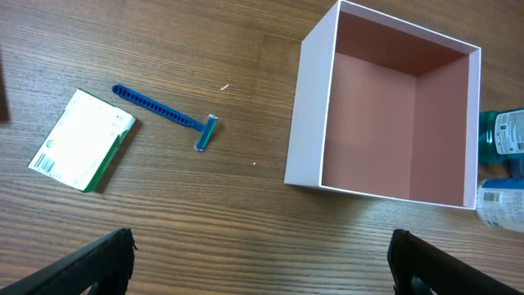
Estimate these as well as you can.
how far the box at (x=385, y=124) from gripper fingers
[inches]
around 13.1 in
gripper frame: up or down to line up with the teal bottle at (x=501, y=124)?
down
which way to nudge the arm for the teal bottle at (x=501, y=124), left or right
right
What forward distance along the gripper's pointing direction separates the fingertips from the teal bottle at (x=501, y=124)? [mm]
around 273 mm
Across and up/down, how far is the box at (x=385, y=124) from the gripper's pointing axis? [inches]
right: 6.8 in, down: 2.4 in
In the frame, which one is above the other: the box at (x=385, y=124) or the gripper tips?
the box at (x=385, y=124)
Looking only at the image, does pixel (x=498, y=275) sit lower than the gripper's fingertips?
yes
